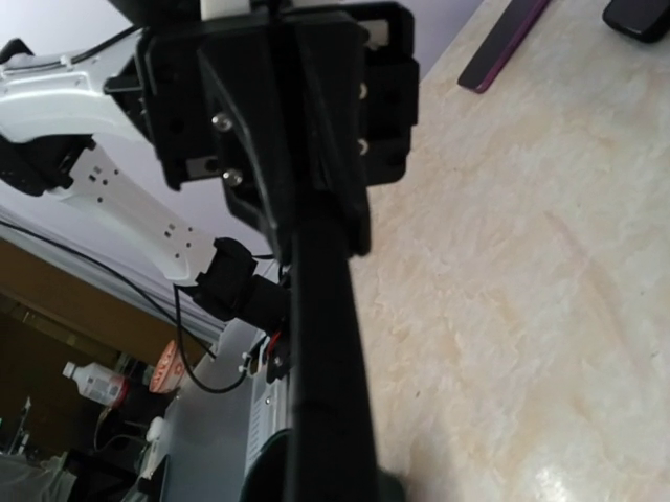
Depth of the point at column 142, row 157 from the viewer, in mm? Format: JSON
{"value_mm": 815}
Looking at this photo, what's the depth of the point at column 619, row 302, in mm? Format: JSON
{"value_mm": 265}
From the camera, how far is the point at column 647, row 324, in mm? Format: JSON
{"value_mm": 242}
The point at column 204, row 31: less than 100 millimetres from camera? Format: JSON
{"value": false}
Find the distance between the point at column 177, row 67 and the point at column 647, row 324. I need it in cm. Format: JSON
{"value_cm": 24}
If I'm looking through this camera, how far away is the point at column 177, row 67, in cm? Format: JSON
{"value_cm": 17}
